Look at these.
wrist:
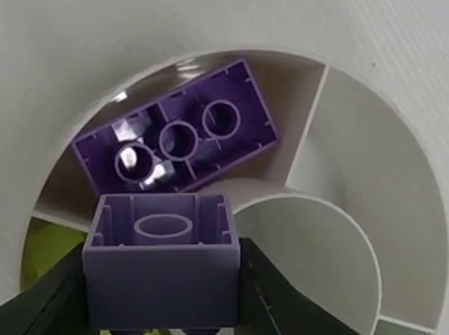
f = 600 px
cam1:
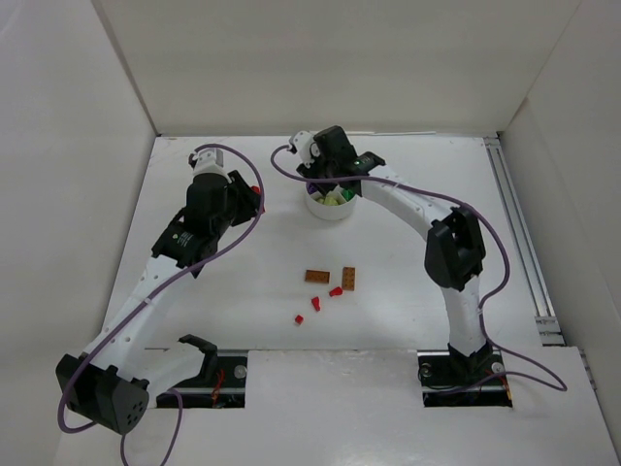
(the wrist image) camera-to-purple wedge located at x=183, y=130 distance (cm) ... 19.4
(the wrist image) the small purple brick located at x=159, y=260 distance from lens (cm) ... 12.2
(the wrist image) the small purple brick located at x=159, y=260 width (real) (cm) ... 3.2
